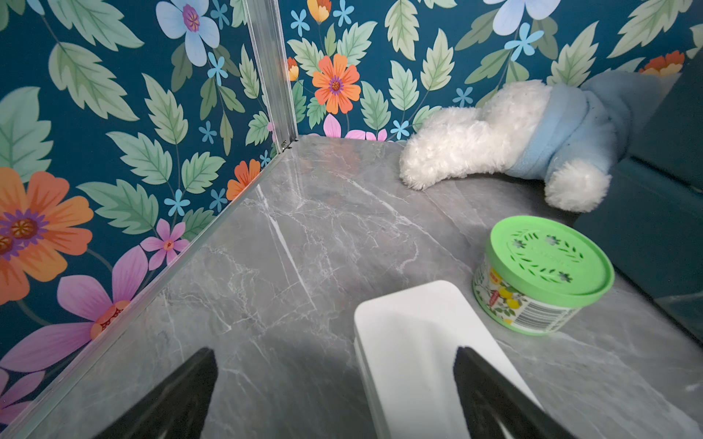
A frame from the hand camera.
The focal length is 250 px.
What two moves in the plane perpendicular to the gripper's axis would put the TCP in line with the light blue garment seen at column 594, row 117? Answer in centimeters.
right: 23.6; up: 6.6
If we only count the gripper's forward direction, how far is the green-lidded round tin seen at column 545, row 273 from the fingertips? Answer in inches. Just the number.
2.5
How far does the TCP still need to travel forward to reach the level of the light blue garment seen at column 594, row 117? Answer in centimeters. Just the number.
17.9
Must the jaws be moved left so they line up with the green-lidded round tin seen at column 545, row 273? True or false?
False
